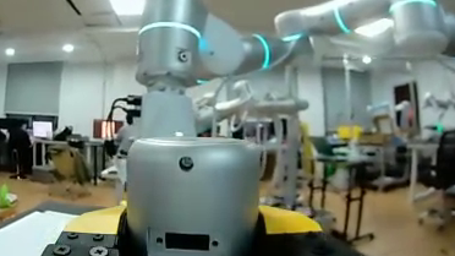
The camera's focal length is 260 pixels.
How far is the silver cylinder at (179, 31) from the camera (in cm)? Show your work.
True size ≈ 9.1 cm
Opposite edges: (142, 25), (200, 35)
Apparent size = √((200 − 142)² + (35 − 25)²) = 59 px
Distance = focal length × true size ÷ apparent size = 260 × 9.1 ÷ 59 = 40.1 cm
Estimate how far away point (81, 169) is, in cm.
316.8
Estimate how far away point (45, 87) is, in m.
4.731
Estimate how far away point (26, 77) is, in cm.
470.2
